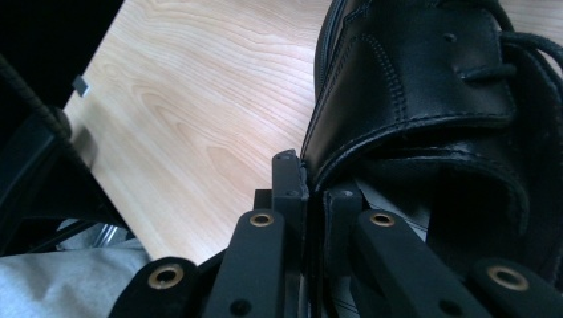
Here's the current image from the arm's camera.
1. Work out how far pixel (292, 199) is from pixel (474, 86). Measure in millimeters.
approx. 59mm
2. In three-dimensional space, how far apart are pixel (311, 58) and pixel (225, 66) in millimeters?
approx. 101mm
3. How much distance separates the camera from pixel (474, 86) in millimeters?
approx. 79mm
